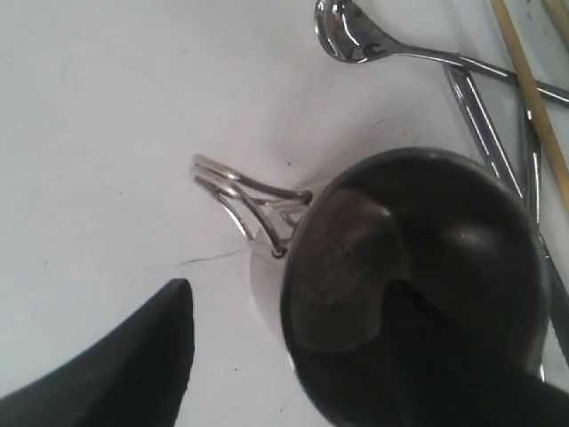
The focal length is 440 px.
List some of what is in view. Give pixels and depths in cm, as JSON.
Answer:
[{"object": "mug", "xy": [427, 231], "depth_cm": 17.4}]

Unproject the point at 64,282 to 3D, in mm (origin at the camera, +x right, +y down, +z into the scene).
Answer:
(-82, 33, 166)

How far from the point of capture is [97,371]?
7.4 cm

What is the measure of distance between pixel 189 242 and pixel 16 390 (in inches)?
3.14

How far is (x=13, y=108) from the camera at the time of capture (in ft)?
0.548

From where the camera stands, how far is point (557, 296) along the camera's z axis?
214 mm

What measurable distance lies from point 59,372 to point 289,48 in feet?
0.524

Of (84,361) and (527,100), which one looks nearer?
(84,361)

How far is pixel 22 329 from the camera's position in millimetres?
162

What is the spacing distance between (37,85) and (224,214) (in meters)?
0.087

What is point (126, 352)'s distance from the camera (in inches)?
3.15

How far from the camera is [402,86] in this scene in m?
0.209

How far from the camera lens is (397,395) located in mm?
107

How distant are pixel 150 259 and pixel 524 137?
0.614ft

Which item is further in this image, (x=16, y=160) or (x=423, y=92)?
(x=423, y=92)

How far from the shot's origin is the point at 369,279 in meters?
0.184

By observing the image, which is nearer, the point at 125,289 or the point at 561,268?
the point at 125,289

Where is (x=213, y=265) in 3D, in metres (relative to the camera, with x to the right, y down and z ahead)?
(-0.028, 0.029, 0.180)
